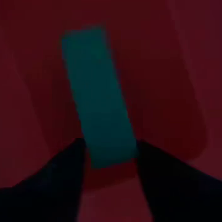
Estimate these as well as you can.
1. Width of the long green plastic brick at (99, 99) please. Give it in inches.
around 0.9 inches
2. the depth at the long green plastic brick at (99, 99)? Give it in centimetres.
around 9.9 centimetres
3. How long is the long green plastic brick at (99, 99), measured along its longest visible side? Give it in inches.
around 2.8 inches
